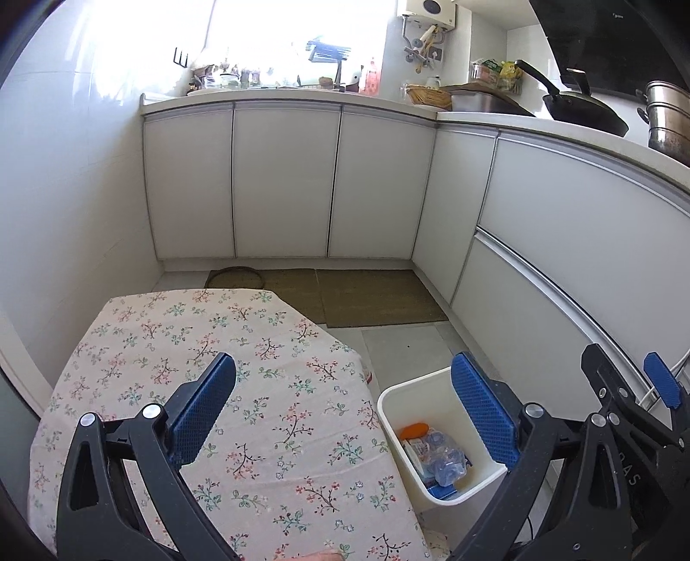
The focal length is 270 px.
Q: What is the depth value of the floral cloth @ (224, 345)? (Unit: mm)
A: 438 millimetres
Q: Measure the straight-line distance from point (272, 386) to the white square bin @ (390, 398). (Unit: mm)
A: 193 millimetres
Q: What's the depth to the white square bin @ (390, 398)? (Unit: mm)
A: 406 millimetres
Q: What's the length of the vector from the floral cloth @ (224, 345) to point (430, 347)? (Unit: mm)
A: 678 millimetres
